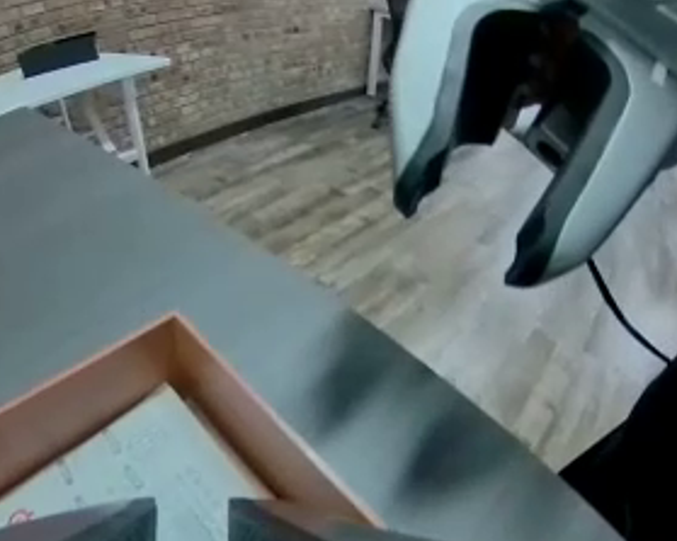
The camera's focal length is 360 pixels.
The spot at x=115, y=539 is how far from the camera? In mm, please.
The spot at x=115, y=539 sits about 69 millimetres away.
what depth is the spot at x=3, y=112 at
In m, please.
Somewhere near 0.504 metres.
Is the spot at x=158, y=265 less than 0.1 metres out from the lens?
No.
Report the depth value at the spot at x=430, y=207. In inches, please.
It's about 69.4 inches away.
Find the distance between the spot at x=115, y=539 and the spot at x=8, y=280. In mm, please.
My estimate is 227 millimetres.
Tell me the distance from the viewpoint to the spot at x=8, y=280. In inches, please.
I'd say 7.6 inches.
